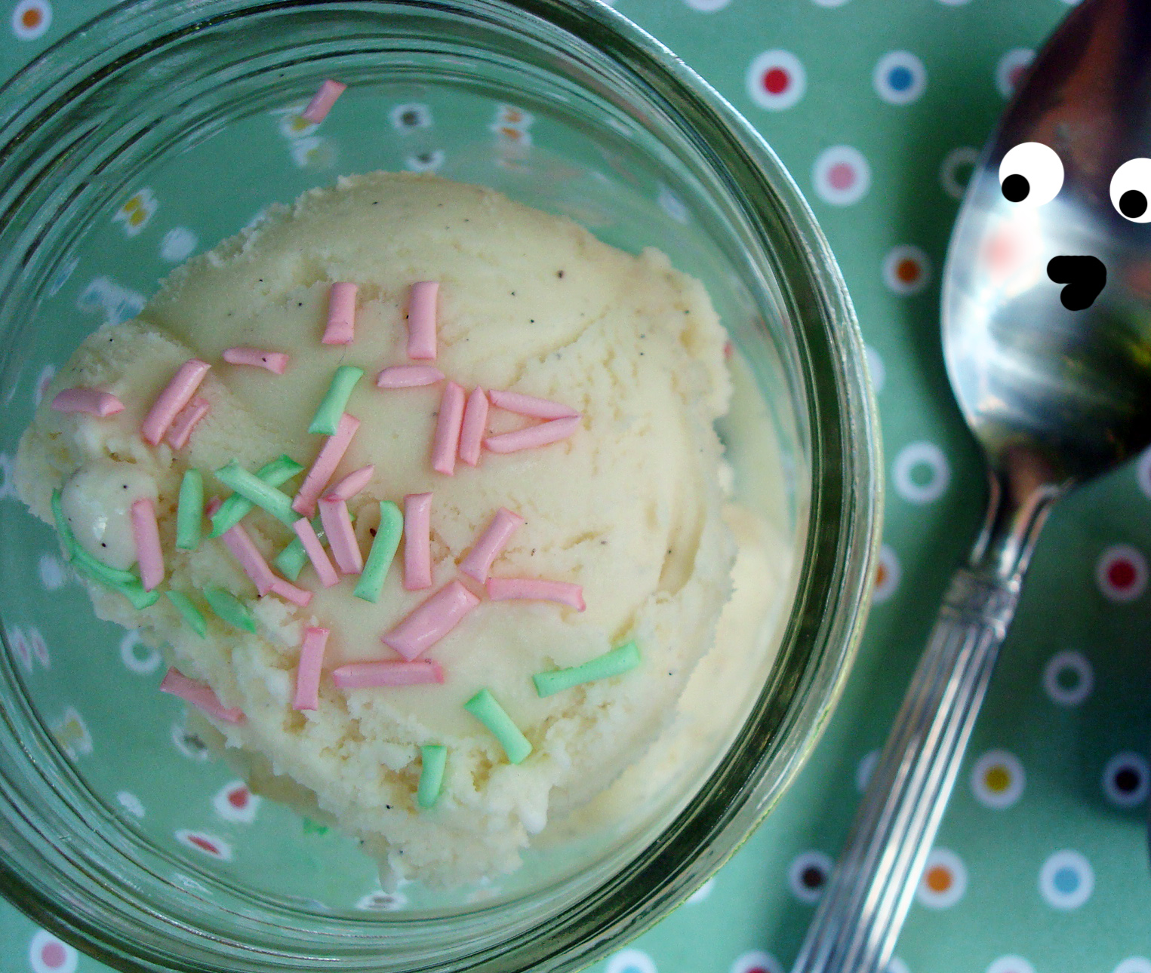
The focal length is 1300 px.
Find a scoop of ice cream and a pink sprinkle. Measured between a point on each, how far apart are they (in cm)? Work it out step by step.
Scoop of ice cream: pixel (563, 501), depth ≈ 11.0 cm
Pink sprinkle: pixel (387, 674), depth ≈ 10.8 cm
Difference in the image plane ≈ 2.0 cm
Depth difference = 11.0 - 10.8 = 0.2 cm
Total distance = sqrt(difference in the image plane^2 + depth difference^2) = sqrt(2.0^2 + 0.2^2) = 2.0 cm
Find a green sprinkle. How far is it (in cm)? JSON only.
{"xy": [589, 670], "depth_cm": 10.9}
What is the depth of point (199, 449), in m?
0.111
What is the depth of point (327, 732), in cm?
11.1
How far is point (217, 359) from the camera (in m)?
0.114
